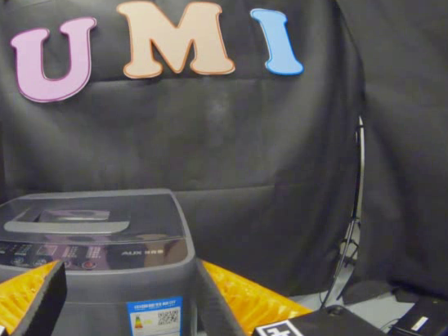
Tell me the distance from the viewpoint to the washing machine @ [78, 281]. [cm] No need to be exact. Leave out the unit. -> 24
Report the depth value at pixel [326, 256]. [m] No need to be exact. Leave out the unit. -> 1.00
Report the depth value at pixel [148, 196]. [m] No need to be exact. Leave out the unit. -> 0.54
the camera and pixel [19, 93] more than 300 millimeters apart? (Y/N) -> Y.
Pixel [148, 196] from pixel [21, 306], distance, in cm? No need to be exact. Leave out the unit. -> 48
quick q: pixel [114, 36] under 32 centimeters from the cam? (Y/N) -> N.
